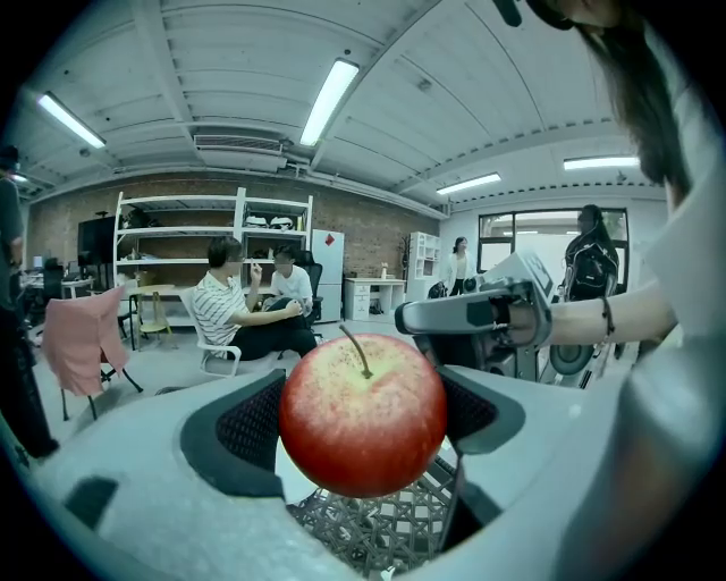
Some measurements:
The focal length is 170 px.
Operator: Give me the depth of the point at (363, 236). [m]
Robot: 3.688 metres
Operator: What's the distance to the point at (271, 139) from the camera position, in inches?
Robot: 71.1 inches
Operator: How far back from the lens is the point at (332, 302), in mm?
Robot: 2882 millimetres
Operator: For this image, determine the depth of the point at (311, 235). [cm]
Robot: 262.6 centimetres
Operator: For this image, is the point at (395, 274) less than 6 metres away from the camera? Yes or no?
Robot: yes
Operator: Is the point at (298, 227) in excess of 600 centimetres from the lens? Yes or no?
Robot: no
